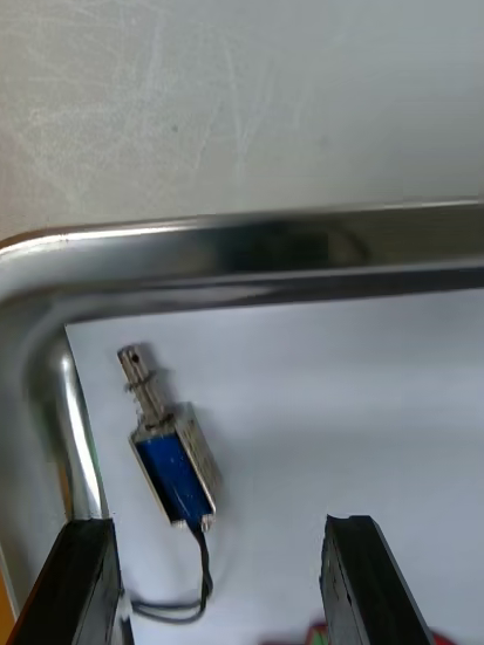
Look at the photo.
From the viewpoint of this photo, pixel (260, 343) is 12.7 centimetres away.
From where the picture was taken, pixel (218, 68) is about 10.8 centimetres away.
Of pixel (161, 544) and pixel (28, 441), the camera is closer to pixel (28, 441).
